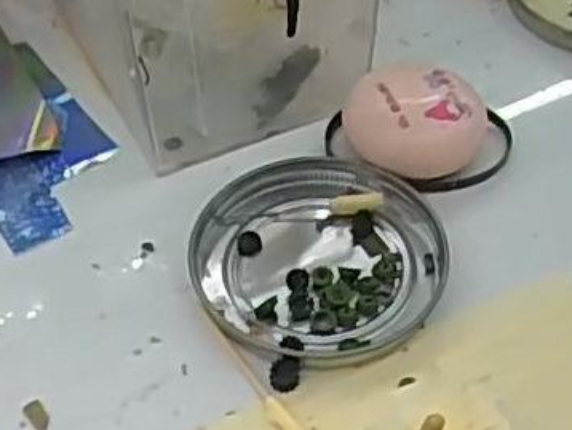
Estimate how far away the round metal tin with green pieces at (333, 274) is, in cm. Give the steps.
Edges: (186, 261), (449, 261)
True size ≈ 8.4 cm
Size in pixels = 449 − 186 = 263 px
Focal length ≈ 960 px
Distance = focal length × true size / size in pixels = 960 × 8.4 / 263 = 30.7 cm
